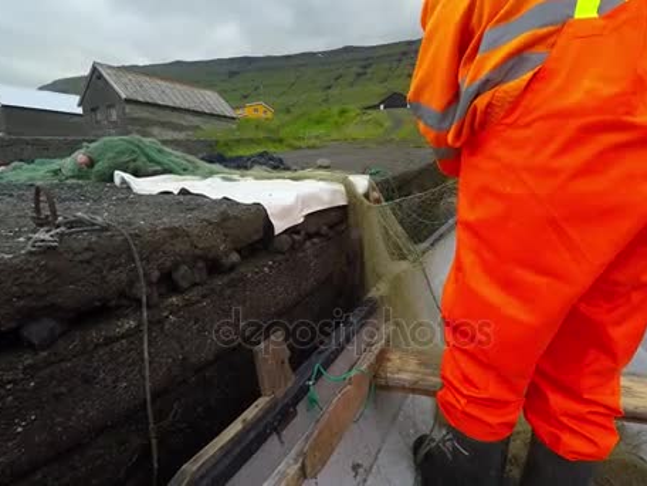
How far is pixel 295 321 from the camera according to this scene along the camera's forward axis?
7.78 ft

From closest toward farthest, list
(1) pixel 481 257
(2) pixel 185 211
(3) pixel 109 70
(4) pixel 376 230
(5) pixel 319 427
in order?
(1) pixel 481 257
(5) pixel 319 427
(2) pixel 185 211
(4) pixel 376 230
(3) pixel 109 70

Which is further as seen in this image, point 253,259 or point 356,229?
point 356,229

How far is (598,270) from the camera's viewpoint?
3.06 feet

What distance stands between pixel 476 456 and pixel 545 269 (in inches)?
29.2

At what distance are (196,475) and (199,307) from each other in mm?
632

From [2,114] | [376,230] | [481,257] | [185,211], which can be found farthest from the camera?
[2,114]

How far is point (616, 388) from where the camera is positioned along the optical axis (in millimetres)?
1131

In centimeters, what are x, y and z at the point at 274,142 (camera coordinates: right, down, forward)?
(-129, -272, 1087)

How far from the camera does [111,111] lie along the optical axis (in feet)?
89.2

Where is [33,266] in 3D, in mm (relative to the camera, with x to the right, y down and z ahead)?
(-732, 60, 1065)

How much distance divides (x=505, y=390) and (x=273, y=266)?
1.25m

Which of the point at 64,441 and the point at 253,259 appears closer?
the point at 64,441

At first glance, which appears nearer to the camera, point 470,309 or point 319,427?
point 470,309

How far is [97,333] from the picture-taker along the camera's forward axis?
124cm

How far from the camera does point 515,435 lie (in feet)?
5.91

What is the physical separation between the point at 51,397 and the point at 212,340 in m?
0.61

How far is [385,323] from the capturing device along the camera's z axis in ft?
7.35

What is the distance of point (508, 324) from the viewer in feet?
3.35

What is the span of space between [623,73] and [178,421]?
5.93 ft

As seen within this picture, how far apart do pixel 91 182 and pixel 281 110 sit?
59142 mm

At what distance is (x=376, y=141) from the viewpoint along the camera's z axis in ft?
36.3

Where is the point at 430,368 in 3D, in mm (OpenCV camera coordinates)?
(497, 578, 1785)
